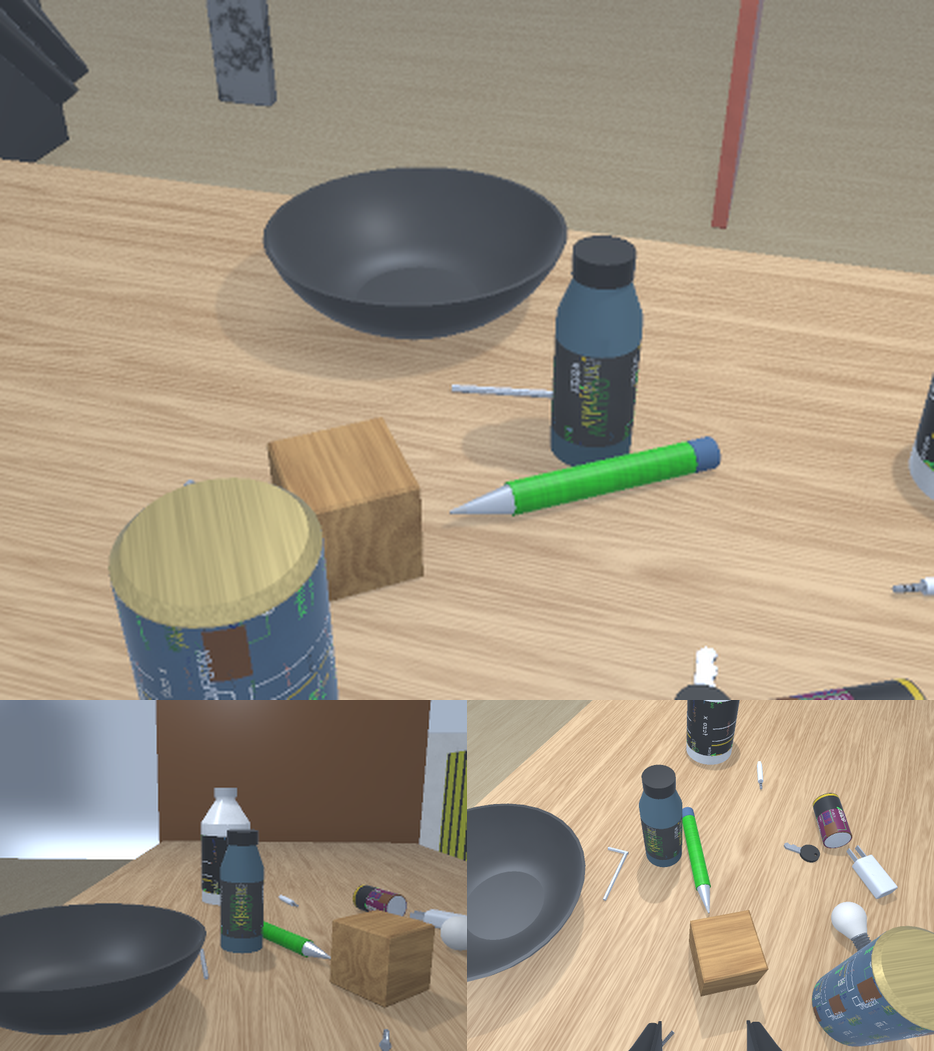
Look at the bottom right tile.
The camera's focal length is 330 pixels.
Question: How far must the fingertips go to be at the bolt? Roughly is fine.
Answer: Approx. 22cm

Question: How much approach distance remains between the fingertips and the block? Roughly is fine.
Answer: Approx. 18cm

Question: To aim at the bowl, must I shift up or down in what my camera sees?
Answer: Up

Question: For the tool to point directly at the bottle near (661, 816), does it move up or down in the camera picture?
Answer: Up

Question: left or right of the jaws: the bowl
Answer: Left

